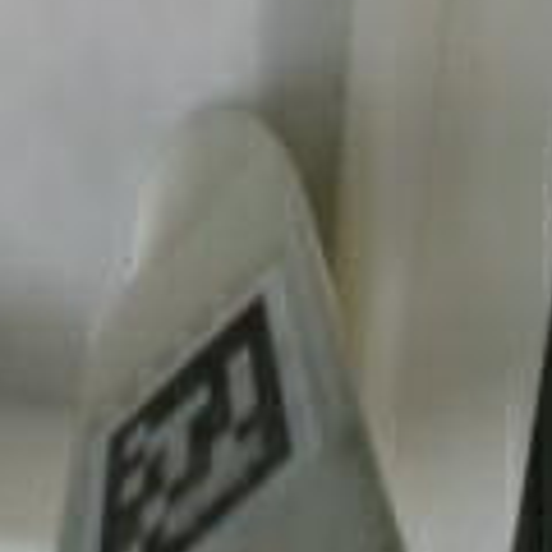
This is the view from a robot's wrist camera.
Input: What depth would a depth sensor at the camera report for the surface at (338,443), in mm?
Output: approximately 63 mm
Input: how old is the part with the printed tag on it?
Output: Can't tell its age from the photo.
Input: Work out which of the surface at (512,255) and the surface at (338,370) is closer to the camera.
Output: the surface at (338,370)
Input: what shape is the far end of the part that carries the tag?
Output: rounded
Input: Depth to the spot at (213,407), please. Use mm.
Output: approximately 76 mm
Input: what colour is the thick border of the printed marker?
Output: The border is black.
